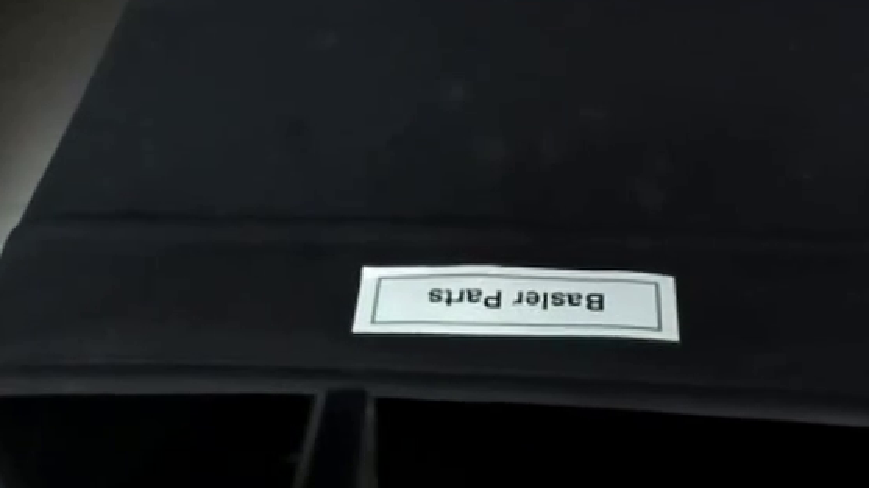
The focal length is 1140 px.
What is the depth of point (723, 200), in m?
0.346
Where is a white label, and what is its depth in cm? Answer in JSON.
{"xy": [420, 300], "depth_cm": 31.9}
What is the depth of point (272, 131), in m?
0.374
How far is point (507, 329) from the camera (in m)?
0.311
